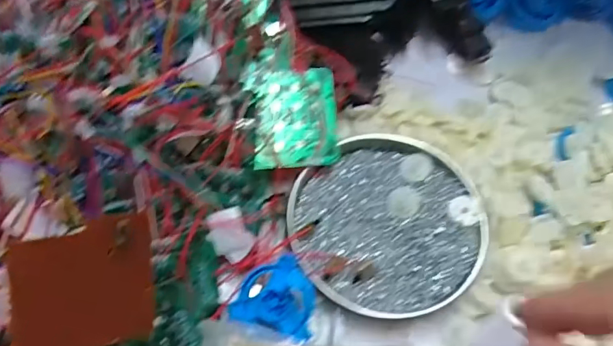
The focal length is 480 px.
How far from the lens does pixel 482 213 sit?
1.114ft

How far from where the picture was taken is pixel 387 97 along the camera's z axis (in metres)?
0.413

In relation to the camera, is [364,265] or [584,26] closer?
[364,265]

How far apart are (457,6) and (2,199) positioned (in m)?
0.382

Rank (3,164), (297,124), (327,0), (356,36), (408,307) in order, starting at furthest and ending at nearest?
(356,36) > (327,0) > (297,124) > (408,307) > (3,164)

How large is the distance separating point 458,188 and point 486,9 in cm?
18.9

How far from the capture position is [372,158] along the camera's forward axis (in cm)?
37.7

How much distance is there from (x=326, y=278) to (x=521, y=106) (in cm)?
22.7

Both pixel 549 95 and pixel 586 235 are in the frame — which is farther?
pixel 549 95

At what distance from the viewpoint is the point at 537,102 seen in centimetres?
40.7

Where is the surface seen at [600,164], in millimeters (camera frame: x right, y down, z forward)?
(216, -6, 350)

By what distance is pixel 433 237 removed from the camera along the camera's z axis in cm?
34.5

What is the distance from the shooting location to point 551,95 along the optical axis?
0.414m

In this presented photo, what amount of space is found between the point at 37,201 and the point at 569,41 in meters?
0.461

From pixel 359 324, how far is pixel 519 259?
4.64 inches

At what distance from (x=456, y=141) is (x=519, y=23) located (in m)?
0.157

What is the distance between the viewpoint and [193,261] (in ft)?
0.981

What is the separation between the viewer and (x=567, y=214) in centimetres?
33.7

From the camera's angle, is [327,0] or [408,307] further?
[327,0]

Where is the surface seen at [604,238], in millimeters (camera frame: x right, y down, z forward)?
(205, 45, 329)

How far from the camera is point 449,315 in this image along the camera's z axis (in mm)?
325

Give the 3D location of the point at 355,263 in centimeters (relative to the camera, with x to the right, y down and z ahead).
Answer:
(3.5, 6.4, 33.7)

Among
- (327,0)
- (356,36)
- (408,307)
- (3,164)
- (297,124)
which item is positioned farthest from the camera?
(356,36)
